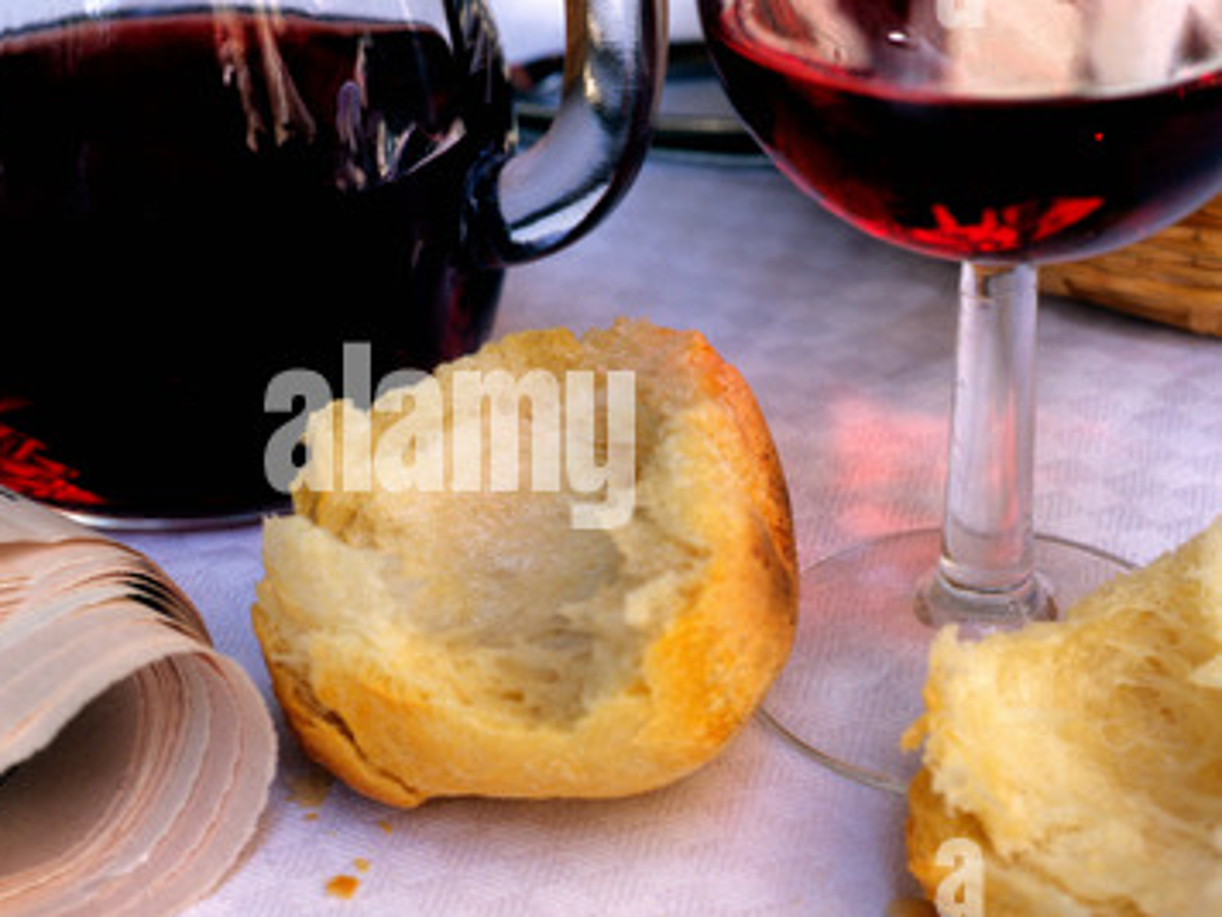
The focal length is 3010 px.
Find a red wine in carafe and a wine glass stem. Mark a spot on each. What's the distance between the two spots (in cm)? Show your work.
Red wine in carafe: at (166, 245), depth ≈ 49.8 cm
Wine glass stem: at (993, 458), depth ≈ 49.2 cm
Difference in the image plane ≈ 14.0 cm
Depth difference = 49.8 - 49.2 = 0.6 cm
Total distance = sqrt(difference in the image plane^2 + depth difference^2) = sqrt(14.0^2 + 0.6^2) = 14.0 cm
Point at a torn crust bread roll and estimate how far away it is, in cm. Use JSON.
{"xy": [537, 578], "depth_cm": 47.0}
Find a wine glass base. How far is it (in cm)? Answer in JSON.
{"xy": [887, 650], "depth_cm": 49.7}
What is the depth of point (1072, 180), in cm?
44.5
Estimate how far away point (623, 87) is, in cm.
51.9
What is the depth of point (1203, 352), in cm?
57.7
